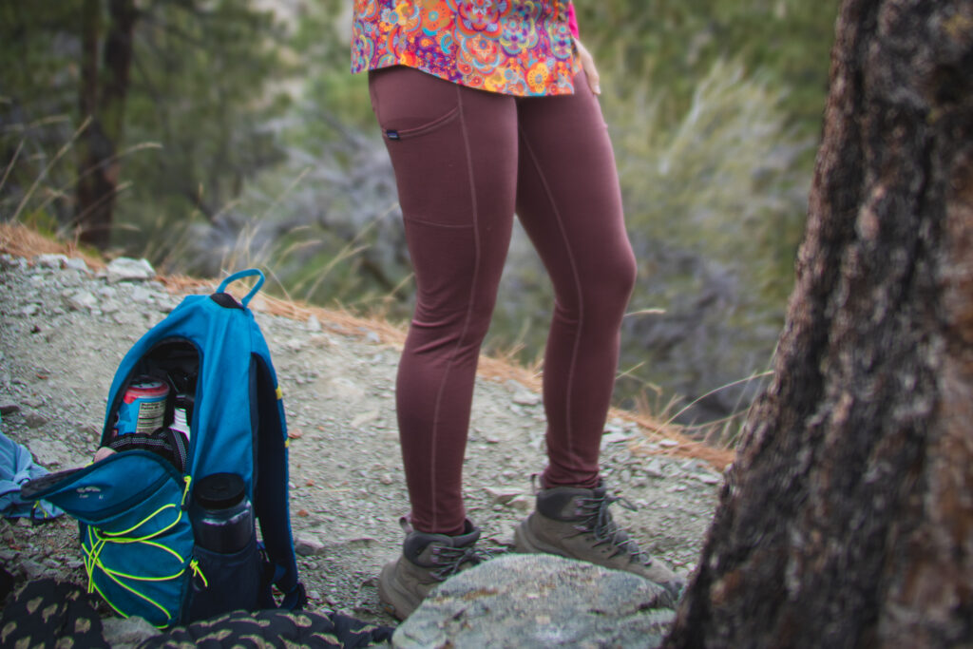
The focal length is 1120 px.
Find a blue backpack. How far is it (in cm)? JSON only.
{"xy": [170, 497], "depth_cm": 147.5}
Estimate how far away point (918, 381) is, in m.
1.04
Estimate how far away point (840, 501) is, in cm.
108.3
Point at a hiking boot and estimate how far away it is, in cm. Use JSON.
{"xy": [588, 533], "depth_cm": 163.3}
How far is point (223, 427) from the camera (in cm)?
149.2
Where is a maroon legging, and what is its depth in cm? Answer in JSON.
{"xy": [470, 253], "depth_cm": 144.0}
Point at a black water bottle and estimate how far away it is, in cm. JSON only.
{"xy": [221, 513], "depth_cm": 146.1}
